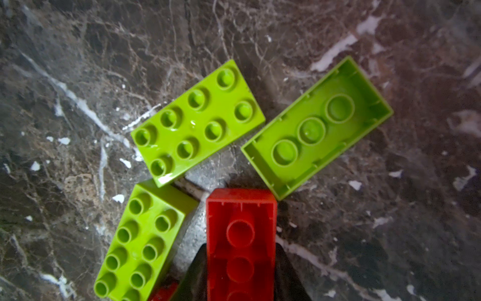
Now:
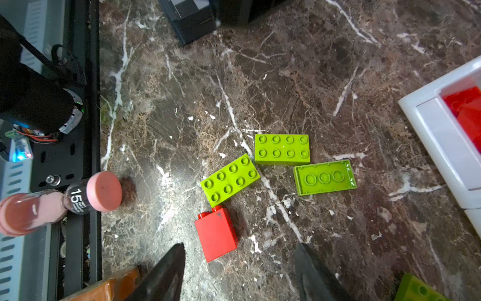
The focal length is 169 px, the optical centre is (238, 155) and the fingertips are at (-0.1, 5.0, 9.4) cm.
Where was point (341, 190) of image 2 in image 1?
[360, 137]
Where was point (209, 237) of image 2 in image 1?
out of view
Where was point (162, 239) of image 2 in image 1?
out of view
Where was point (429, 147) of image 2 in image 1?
out of view
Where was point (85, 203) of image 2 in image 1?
out of view
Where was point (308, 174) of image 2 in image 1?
[276, 145]
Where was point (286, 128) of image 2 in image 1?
[195, 72]
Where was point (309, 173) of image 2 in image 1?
[278, 142]
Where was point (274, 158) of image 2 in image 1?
[189, 162]
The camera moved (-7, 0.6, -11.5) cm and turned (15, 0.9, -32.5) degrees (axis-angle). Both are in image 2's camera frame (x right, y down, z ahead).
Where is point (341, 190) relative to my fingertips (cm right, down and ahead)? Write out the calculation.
In image 1: (360, 137)
Lens distortion: small
With the camera's turn undone = (360, 137) rotated by (-15, -0.9, 32.5) degrees = (341, 251)
Parallax in y = 251 - 190 = 61 px
Pixels from centre = 251 - 155 = 96 px
Depth = (focal length * move down - pixels from centre * move ahead) / parallax = (169 * 0.6 - 96 * (-11.5)) / 61 = (101.4 - (-1104)) / 61 = 1205.4 / 61 = 19.8 cm
Right of the camera: about 12.1 cm
Down from the camera: about 3.7 cm
Offset = (right, down, depth) - fingertips = (12.1, 3.7, 19.8) - (-0.1, 5.0, 9.4) = (12.2, -1.3, 10.4) cm
Would closing now pinch that exact spot? no
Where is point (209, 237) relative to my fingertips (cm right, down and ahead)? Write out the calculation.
In image 1: out of view, so can't triangulate
Depth: about 16.8 cm
Right of the camera: about -2.9 cm
Down from the camera: about 7.6 cm
Offset = (right, down, depth) - fingertips = (-2.9, 7.6, 16.8) - (-0.1, 5.0, 9.4) = (-2.8, 2.6, 7.4) cm
Would closing now pinch that exact spot? no
